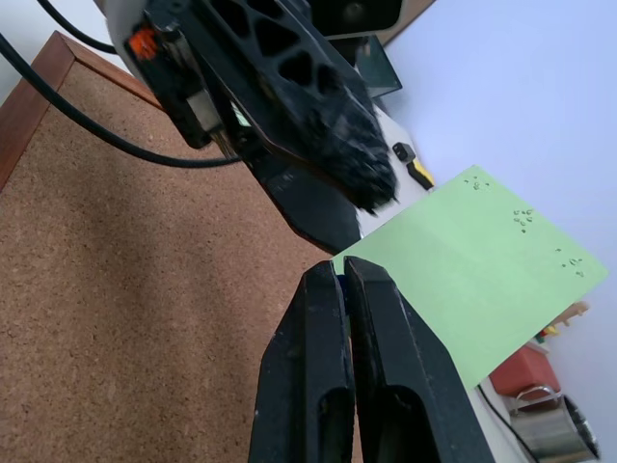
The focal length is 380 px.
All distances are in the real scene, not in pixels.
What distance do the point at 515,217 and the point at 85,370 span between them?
0.179 meters

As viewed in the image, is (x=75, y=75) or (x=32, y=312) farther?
(x=75, y=75)

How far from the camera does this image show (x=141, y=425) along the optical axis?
0.532 feet

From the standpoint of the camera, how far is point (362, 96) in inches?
3.38

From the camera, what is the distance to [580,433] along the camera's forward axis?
0.446m

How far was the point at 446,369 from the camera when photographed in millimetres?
63

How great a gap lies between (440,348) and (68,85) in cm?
26.8

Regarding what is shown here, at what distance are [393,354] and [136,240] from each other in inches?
7.17

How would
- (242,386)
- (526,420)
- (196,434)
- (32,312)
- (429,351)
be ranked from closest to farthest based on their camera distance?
(429,351), (32,312), (196,434), (242,386), (526,420)

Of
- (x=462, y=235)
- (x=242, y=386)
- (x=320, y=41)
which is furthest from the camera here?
(x=242, y=386)

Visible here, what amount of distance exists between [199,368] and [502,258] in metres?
0.153

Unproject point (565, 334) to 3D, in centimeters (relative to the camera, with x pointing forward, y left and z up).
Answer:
(54.3, -37.7, -14.6)

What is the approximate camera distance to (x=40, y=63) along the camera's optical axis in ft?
0.748

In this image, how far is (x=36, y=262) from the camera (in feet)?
0.545

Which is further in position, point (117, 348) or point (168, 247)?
point (168, 247)

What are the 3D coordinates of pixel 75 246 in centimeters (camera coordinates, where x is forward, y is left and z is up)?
(18.3, 11.0, -0.6)

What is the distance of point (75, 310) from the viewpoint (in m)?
0.167

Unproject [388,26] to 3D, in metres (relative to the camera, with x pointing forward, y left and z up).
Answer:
(0.147, -0.033, 0.081)

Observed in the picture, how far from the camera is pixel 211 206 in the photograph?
0.271 m

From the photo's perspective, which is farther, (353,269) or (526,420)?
(526,420)

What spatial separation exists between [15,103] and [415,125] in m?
0.827

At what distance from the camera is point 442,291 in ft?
0.374

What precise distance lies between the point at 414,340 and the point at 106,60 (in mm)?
300
